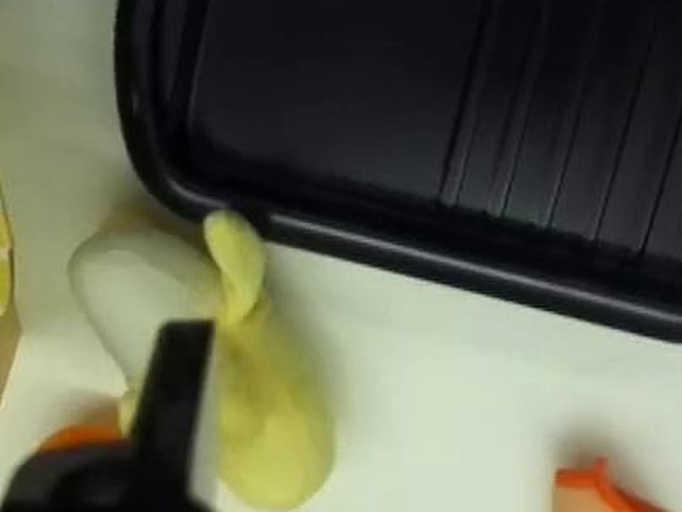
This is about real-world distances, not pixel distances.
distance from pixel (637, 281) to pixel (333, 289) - 11 centimeters
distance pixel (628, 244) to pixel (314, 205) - 11 centimeters
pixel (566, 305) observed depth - 44 centimeters
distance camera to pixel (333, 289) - 48 centimeters
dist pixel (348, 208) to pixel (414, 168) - 3 centimeters
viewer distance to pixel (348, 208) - 46 centimeters
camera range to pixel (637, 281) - 44 centimeters
